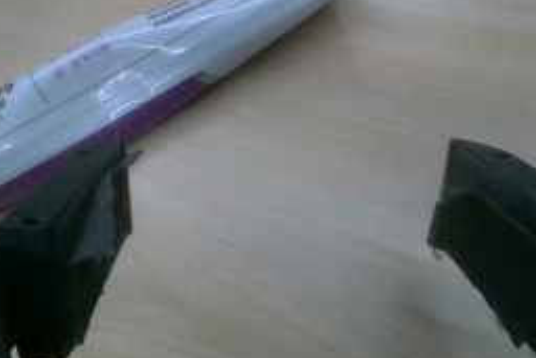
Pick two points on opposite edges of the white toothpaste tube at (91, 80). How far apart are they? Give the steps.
Actual size ≈ 3.2 cm
Opposite edges: (74, 48), (121, 135)
Size in the image = √((121 - 74)² + (135 - 48)²) = 99 px
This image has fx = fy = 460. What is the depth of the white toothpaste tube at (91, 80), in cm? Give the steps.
Distance = focal length × actual size / size in the image = 460 × 3.2 / 99 = 14.9 cm
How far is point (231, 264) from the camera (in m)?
0.13
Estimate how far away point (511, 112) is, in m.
0.14
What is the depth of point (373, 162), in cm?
14.3
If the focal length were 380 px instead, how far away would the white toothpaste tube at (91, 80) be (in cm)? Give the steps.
Distance = focal length × actual size / size in the image = 380 × 3.2 / 99 = 12.3 cm
